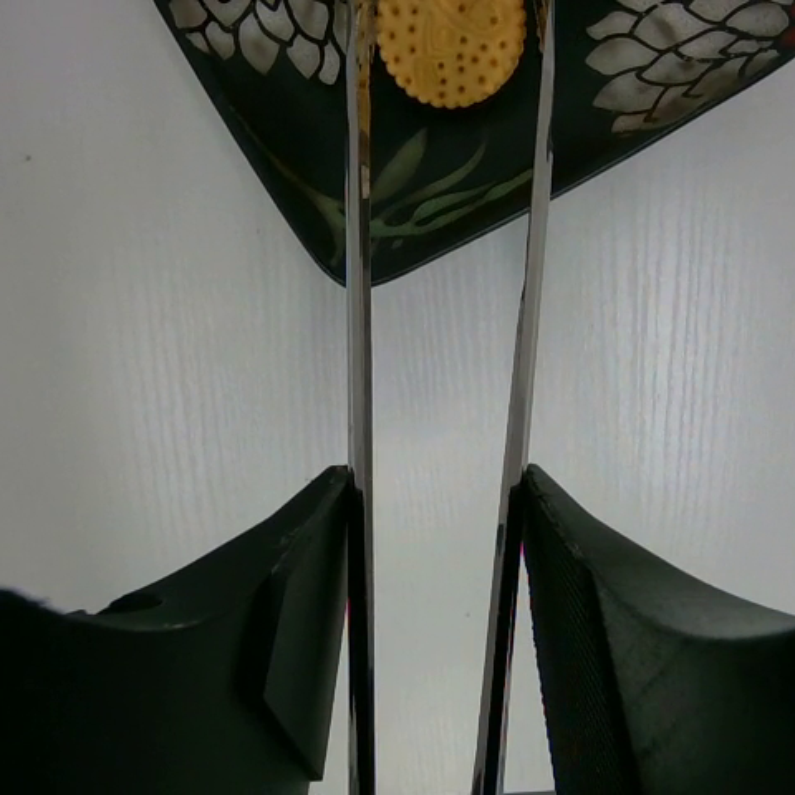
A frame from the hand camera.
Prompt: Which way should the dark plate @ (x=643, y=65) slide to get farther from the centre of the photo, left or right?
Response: Right.

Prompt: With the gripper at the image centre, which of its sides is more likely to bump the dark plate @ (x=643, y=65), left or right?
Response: Right.

